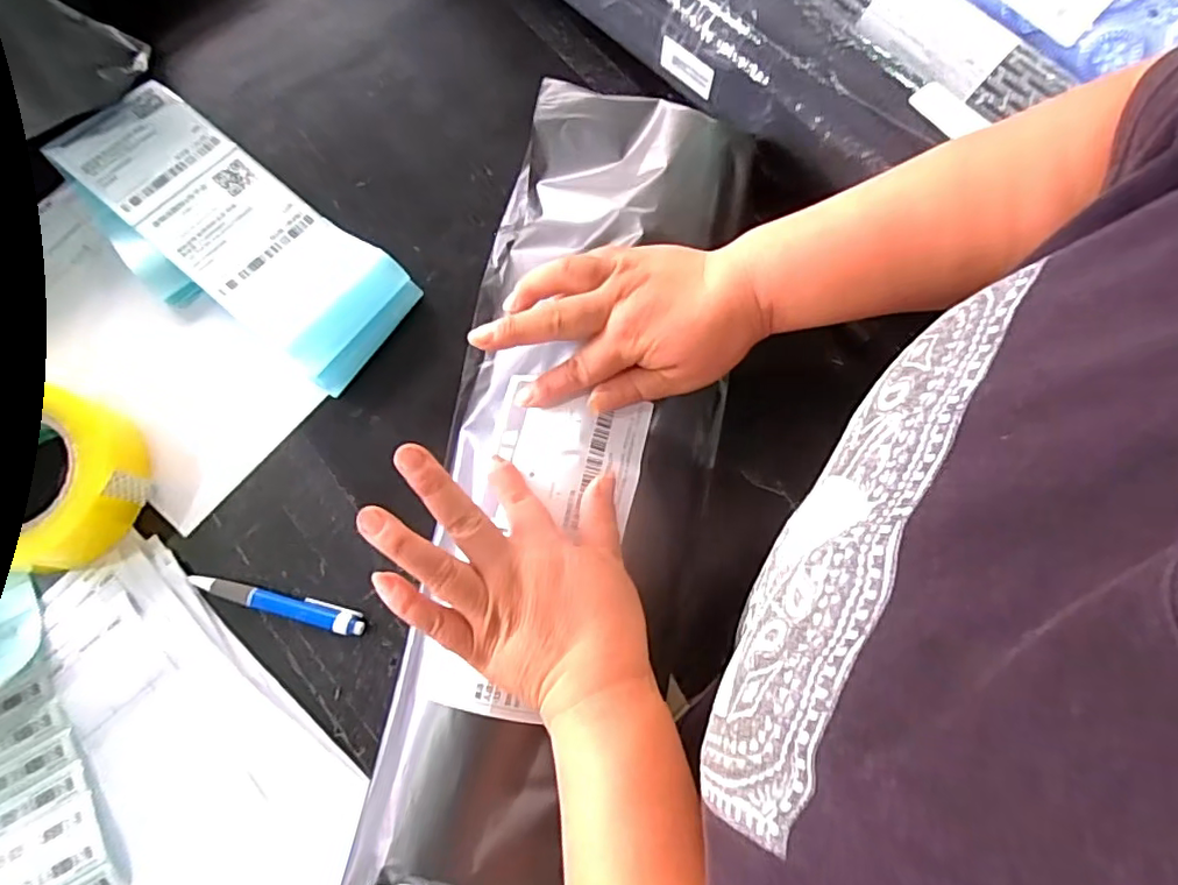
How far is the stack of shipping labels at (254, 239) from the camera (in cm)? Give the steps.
Opposite edges: (73, 128), (373, 355)
Actual size parallel to the image plane ~ 28.9 cm
Apparent size = sqrt((373 - 73)**2 + (355 - 128)**2) = 376 px
Focal length ~ 670 px
Distance from the camera = focal length * actual size / apparent size = 670 * 28.9 / 376 = 51.5 cm
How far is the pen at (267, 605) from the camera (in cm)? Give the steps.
Opposite edges: (189, 576), (367, 629)
Actual size parallel to the image plane ~ 12.6 cm
Apparent size = sqrt((367 - 189)**2 + (629 - 576)**2) = 186 px
Distance from the camera = focal length * actual size / apparent size = 670 * 12.6 / 186 = 45.4 cm
